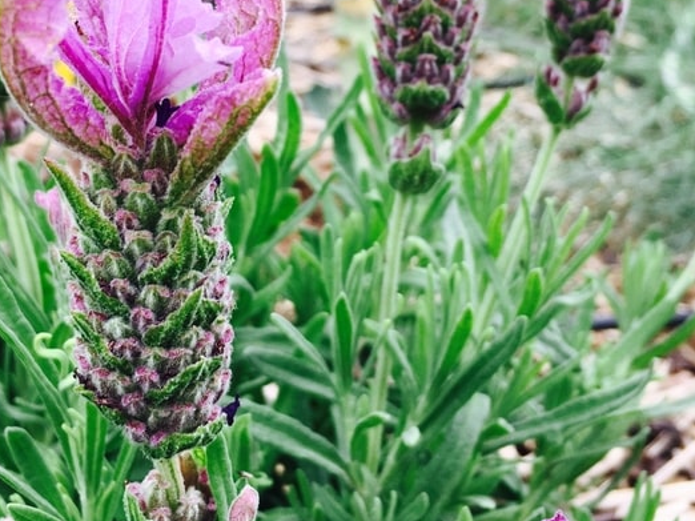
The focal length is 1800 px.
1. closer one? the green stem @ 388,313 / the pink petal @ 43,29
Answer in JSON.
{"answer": "pink petal"}
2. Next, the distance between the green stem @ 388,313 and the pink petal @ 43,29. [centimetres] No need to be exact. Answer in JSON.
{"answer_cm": 9}
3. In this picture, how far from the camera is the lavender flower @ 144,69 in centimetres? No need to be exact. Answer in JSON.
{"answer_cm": 17}
